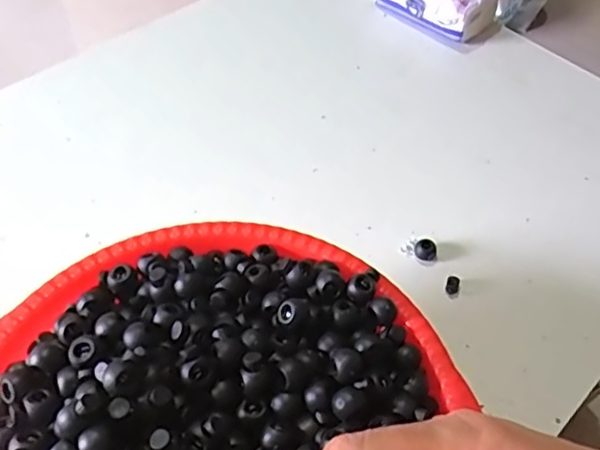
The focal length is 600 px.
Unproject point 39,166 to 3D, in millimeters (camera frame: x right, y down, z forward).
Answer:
(-203, -45, 470)

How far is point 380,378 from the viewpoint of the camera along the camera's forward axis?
0.284 m

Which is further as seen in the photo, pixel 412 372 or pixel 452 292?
pixel 452 292

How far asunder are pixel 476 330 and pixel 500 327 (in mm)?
17

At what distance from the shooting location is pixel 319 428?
0.882 feet

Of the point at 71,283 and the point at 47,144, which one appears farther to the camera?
the point at 47,144

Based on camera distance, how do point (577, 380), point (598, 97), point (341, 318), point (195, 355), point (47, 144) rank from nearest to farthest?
point (195, 355)
point (341, 318)
point (577, 380)
point (47, 144)
point (598, 97)

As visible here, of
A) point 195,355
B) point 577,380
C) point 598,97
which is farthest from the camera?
point 598,97

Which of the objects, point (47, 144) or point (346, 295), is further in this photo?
point (47, 144)

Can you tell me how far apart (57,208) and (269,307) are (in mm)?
223

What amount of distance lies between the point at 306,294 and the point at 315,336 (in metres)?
0.025

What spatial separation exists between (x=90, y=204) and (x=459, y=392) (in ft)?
0.988

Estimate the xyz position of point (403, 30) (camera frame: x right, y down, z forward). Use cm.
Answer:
(10.4, -19.5, 59.4)

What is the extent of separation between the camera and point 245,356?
0.268 metres

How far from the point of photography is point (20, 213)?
441 mm

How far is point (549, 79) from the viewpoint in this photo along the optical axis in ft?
1.808

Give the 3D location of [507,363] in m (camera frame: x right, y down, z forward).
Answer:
(0.136, 0.091, 0.385)

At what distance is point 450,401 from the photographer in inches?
11.02

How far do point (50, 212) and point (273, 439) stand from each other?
0.886 feet

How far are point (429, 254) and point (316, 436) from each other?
0.641 feet

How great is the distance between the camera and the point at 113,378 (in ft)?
0.840

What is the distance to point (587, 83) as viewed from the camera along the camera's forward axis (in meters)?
0.547

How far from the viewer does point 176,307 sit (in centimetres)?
29.4
